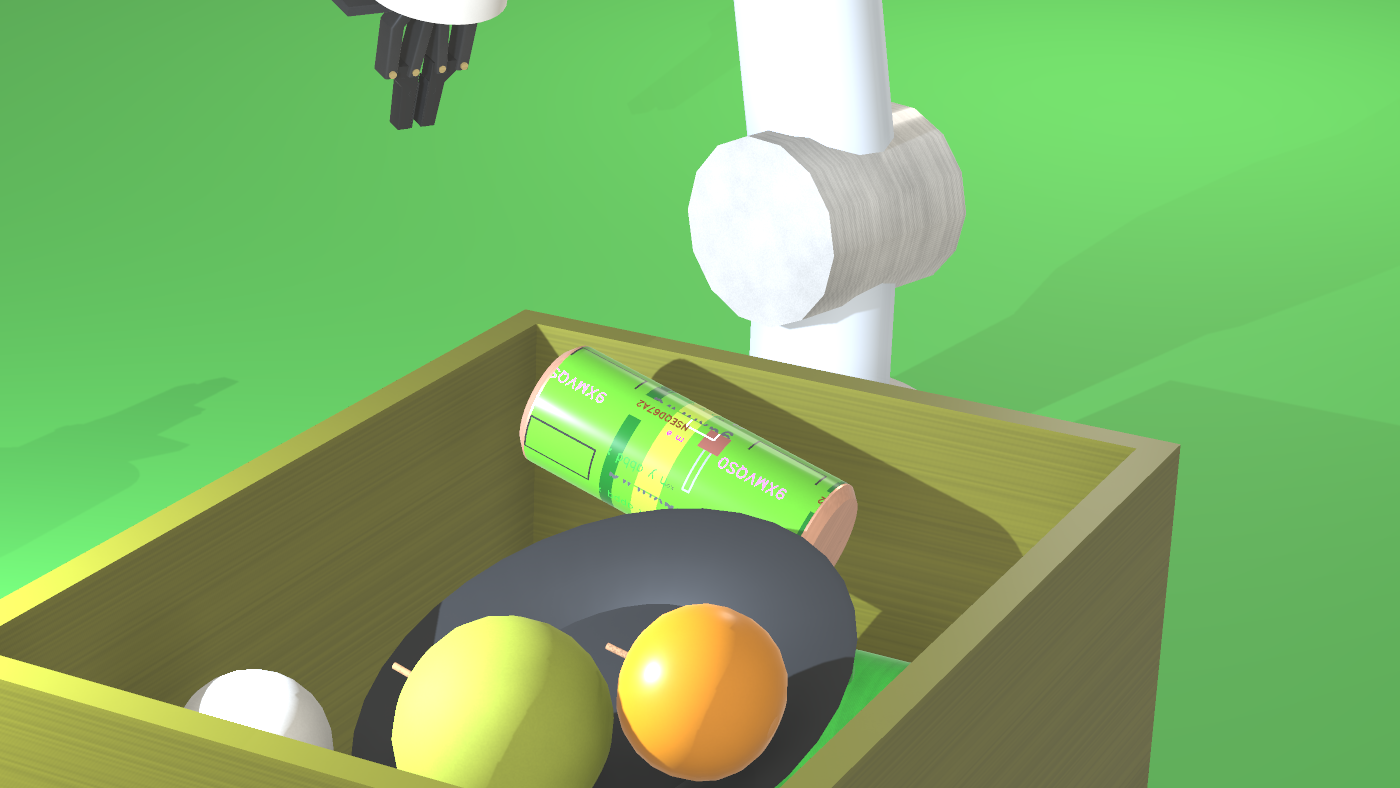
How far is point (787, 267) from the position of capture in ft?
4.950

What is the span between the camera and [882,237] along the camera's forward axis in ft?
4.960

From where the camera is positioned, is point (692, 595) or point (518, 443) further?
point (518, 443)

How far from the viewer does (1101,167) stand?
7.063 feet

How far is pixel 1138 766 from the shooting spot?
48.11 inches

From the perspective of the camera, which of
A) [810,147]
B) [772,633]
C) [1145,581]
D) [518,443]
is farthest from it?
[810,147]

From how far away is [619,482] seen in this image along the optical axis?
1.198m

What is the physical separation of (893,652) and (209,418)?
0.523 m

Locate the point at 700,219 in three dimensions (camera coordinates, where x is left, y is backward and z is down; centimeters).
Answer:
(0.0, -154.2, -9.0)

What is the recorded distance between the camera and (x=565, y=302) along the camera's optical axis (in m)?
1.839

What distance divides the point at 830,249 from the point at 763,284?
0.052 metres

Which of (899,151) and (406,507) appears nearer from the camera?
(406,507)

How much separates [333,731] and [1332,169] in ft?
3.855

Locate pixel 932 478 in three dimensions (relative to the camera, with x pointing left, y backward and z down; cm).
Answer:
(-9.5, -122.7, 3.5)

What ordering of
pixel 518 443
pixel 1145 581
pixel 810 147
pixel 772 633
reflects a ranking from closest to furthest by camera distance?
1. pixel 772 633
2. pixel 1145 581
3. pixel 518 443
4. pixel 810 147

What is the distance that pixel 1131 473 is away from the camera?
1.156m

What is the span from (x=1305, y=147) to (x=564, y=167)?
21.88 inches

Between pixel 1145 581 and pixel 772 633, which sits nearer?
pixel 772 633

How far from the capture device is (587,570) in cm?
115.5

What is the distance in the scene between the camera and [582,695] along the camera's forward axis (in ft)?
3.350

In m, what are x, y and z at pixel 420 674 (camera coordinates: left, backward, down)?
(0.096, -1.026, 0.096)

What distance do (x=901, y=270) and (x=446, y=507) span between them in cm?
37.3

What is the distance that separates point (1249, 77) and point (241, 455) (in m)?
1.104
